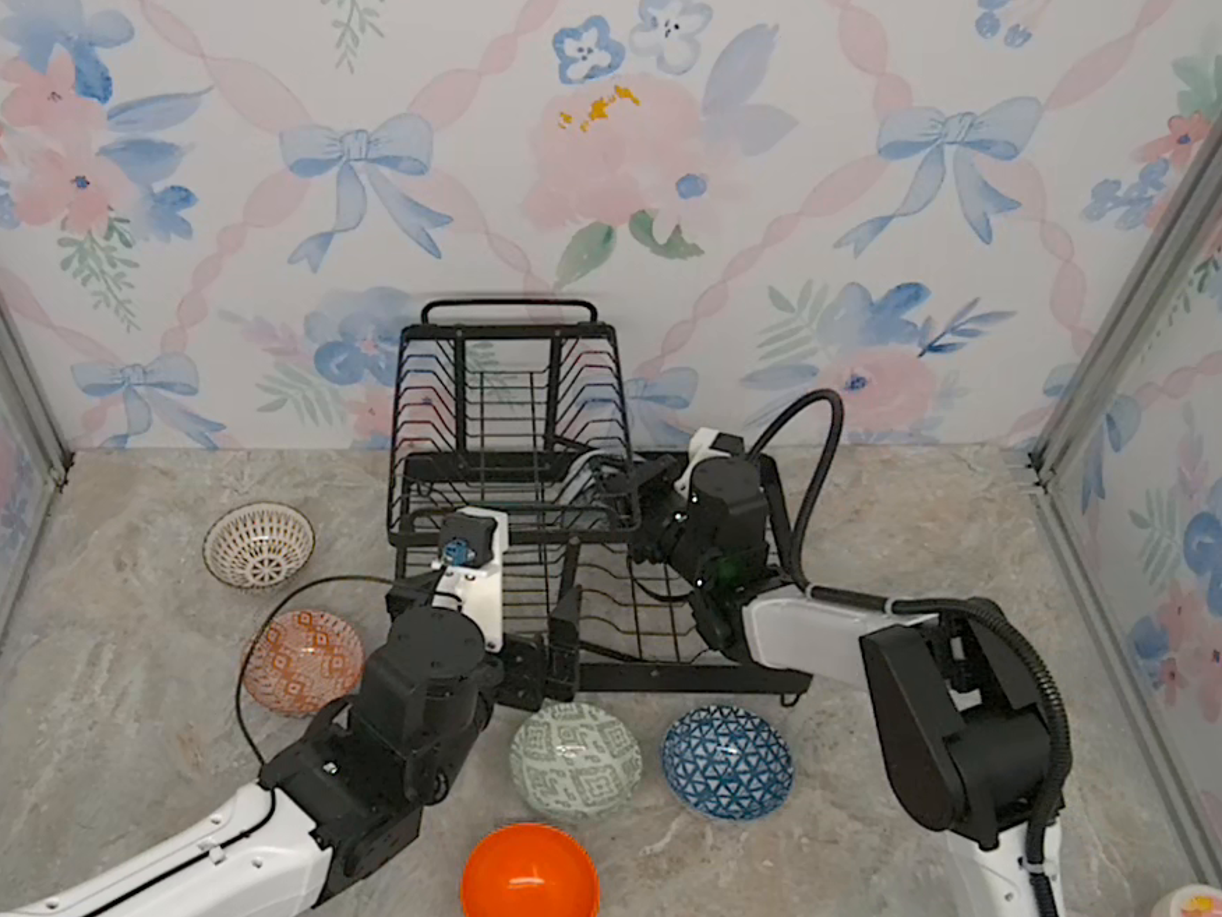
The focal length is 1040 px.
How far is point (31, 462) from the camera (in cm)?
122.9
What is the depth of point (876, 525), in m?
1.164
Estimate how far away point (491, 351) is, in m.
1.159
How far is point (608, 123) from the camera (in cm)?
96.0
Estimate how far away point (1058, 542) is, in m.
1.168
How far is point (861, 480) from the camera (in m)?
1.205
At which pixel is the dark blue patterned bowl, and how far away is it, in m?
(730, 765), 0.963 m
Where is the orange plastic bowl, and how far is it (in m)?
(530, 891), 0.865 m
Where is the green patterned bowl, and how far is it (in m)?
(576, 762), 0.961 m
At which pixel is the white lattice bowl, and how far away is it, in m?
(262, 546), 1.116 m
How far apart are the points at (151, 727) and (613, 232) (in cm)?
66.4
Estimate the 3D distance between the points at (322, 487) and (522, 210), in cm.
38.7
